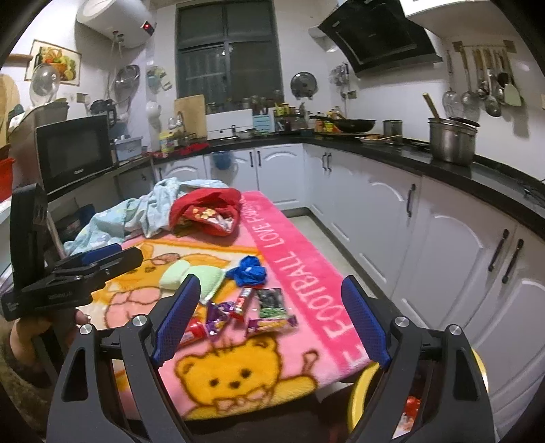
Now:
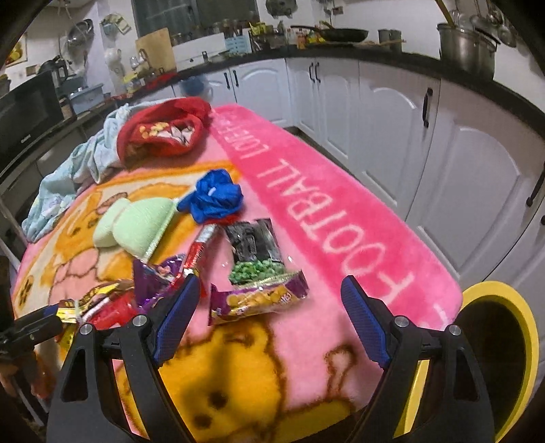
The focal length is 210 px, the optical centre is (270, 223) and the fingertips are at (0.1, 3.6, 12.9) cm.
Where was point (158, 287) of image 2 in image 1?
[217, 316]
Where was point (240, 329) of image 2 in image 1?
[261, 339]
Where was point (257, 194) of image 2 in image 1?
[274, 273]
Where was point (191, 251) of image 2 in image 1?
[238, 300]
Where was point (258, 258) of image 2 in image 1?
[274, 306]
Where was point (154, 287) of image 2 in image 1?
[215, 316]
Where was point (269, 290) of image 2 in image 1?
[278, 321]
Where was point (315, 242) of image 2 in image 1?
[304, 302]
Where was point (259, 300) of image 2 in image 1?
[273, 324]
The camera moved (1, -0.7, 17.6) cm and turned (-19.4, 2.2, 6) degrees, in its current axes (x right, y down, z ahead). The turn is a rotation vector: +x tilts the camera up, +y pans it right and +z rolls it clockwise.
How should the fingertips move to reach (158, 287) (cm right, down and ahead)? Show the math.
Same point in image 1: (217, 316)
Lens distortion: too large to triangulate
Depth ≈ 15.1 cm
Right of the camera ≈ -9.4 cm
Down from the camera ≈ 5.4 cm
From the fingertips = (right, down, depth) − fingertips = (-9.4, 5.4, 15.1) − (0.1, 3.6, 12.9) = (-9.5, 1.8, 2.2) cm
If I closed now, would that point be between the fingertips? no
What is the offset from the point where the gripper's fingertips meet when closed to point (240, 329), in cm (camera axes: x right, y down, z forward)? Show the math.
Same point in image 1: (261, 339)
Lens distortion: too large to triangulate
Depth ≈ 14.5 cm
Right of the camera ≈ -2.3 cm
Down from the camera ≈ 8.1 cm
From the fingertips = (right, down, depth) − fingertips = (-2.3, 8.1, 14.5) − (0.1, 3.6, 12.9) = (-2.4, 4.5, 1.6) cm
If I closed now, would that point be between the fingertips? no
